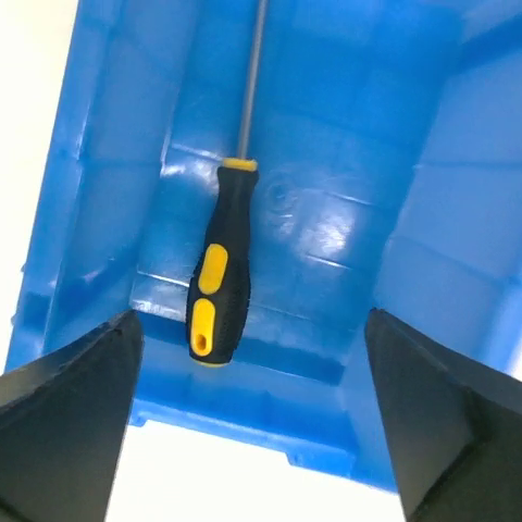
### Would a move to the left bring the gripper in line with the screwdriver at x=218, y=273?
yes

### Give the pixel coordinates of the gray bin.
not visible

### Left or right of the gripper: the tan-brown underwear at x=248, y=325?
can't see any tan-brown underwear

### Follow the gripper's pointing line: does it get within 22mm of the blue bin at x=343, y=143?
no

